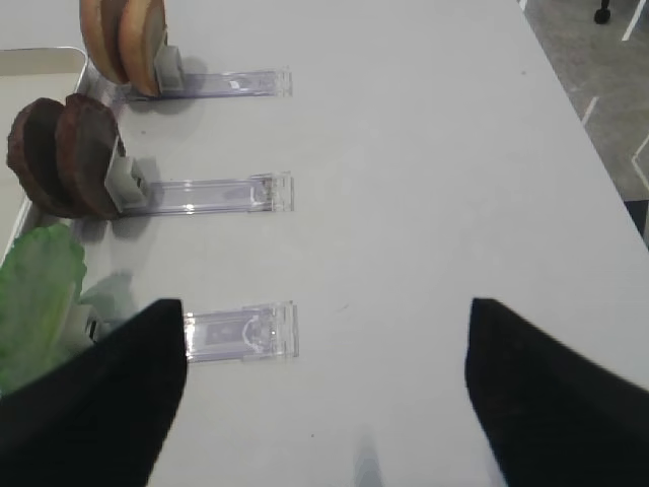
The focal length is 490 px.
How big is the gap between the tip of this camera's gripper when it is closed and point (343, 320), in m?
0.229

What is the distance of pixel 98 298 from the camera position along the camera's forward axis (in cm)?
35.9

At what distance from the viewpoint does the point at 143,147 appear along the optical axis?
45.3cm

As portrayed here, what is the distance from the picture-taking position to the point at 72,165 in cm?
32.9

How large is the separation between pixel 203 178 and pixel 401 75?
234 millimetres

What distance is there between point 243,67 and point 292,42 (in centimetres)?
6.8

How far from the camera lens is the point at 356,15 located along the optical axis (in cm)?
58.6

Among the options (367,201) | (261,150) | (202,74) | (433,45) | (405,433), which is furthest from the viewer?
(433,45)

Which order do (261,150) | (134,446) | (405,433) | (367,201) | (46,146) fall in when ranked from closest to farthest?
(134,446) < (405,433) < (46,146) < (367,201) < (261,150)

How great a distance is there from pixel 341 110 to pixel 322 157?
0.067 meters

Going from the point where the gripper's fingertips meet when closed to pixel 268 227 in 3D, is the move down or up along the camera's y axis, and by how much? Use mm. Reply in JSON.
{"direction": "up", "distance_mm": 25}

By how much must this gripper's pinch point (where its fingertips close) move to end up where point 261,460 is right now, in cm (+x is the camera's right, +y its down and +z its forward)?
(-3.8, 11.1, 16.9)

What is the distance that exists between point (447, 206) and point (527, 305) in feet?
0.332

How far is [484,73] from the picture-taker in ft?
1.695

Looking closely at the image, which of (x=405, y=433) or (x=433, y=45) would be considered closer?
(x=405, y=433)

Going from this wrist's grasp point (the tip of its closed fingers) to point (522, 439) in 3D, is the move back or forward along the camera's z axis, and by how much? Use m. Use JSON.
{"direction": "back", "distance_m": 0.030}

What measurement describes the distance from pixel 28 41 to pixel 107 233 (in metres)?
0.301

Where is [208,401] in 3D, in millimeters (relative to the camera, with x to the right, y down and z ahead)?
(-75, 109, 313)

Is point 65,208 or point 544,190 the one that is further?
point 544,190

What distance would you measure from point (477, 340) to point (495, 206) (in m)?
0.317

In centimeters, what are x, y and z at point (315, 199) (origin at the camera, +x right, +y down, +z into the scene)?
(-1.0, -2.4, 41.4)

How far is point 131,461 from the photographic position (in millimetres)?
92

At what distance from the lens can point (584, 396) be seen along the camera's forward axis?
75 mm

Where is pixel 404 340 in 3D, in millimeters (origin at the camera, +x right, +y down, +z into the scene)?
(52, 77, 338)

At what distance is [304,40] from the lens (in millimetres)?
555

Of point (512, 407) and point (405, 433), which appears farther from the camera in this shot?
point (405, 433)

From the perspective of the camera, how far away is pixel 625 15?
207.3cm
